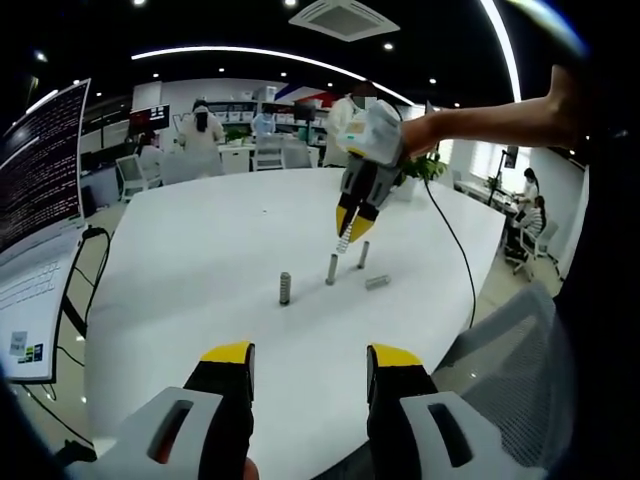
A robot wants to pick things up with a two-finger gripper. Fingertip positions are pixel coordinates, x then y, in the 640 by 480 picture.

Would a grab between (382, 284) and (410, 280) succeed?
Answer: No

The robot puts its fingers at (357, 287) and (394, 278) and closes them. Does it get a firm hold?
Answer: Yes

